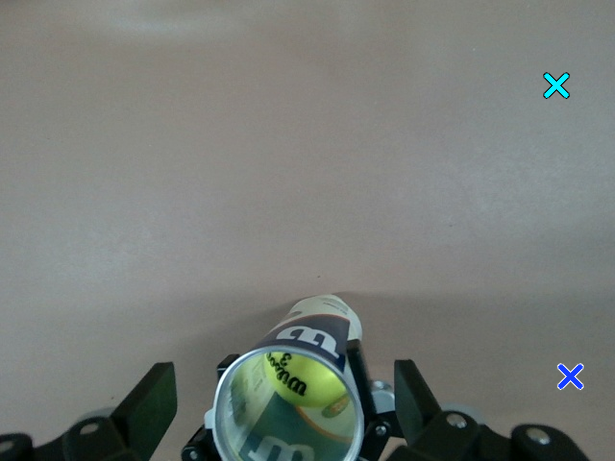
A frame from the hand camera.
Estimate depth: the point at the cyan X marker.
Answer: Approx. 36.6 cm
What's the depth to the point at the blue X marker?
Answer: Approx. 35.7 cm
